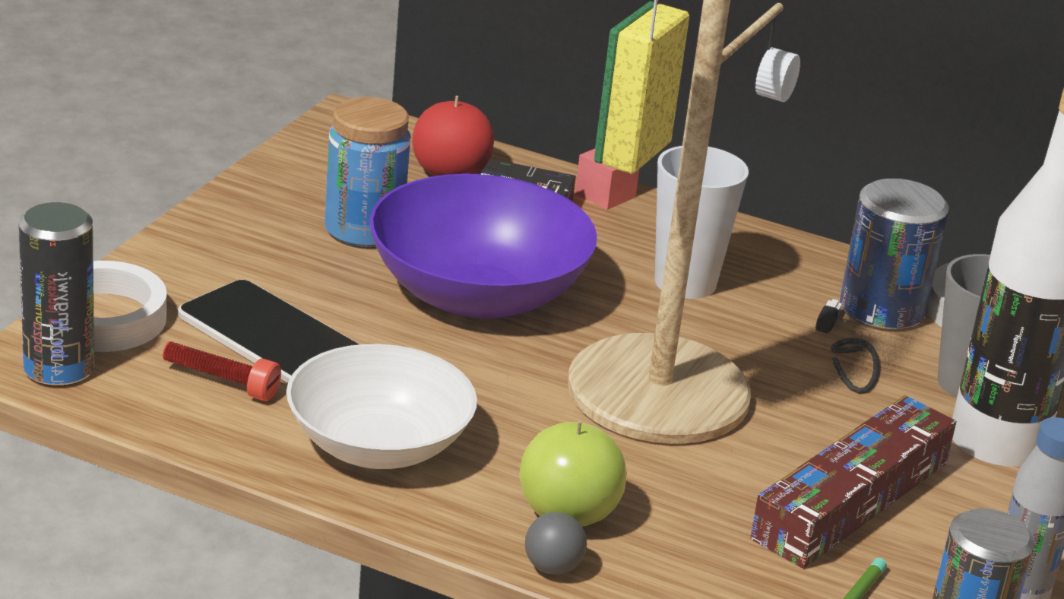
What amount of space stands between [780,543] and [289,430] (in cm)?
37.4

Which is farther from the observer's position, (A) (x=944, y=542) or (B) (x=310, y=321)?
(B) (x=310, y=321)

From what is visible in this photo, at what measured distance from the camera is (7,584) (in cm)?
277.3

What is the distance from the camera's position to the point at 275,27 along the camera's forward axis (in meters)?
4.359

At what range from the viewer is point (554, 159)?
6.600ft

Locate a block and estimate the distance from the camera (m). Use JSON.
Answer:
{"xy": [604, 182], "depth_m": 1.926}

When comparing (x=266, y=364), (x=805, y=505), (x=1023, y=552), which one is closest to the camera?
(x=1023, y=552)

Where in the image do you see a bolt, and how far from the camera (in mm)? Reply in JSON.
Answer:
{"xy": [253, 376], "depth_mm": 1601}

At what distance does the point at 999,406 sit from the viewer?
5.293 feet

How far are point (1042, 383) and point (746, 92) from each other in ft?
1.873

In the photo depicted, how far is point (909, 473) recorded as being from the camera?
5.187ft

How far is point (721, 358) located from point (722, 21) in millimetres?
315

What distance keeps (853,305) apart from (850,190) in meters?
0.301

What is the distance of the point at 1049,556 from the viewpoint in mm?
1461

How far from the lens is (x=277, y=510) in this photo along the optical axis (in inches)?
59.69

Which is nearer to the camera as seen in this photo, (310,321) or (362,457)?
(362,457)

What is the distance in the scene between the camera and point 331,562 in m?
2.876

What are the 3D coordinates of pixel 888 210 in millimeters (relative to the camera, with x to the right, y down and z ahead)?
(292, -73, 1745)

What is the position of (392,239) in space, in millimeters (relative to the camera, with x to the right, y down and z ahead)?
(-117, -50, 1787)
